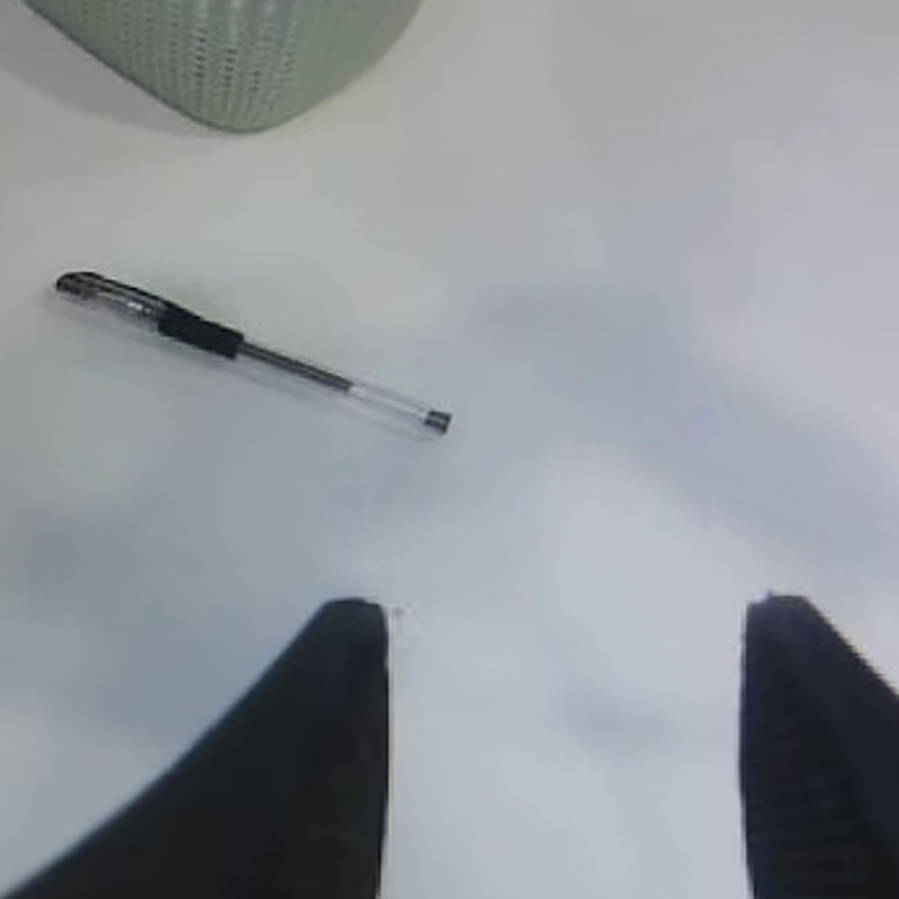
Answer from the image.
From the gripper, is the basket located at (242, 53) toward the right or left edge of the image? -> left
Hey, are your fingertips off to the right of the pen located at (161, 317)? Answer yes or no. -> yes
The pen located at (161, 317) stays where it is. Does the basket located at (242, 53) need to move up or down in the image to get there? -> down
After the gripper moves 830 mm in its pointing direction, are the fingertips beyond the point level with the basket located at (242, 53)? Answer yes or no. -> yes
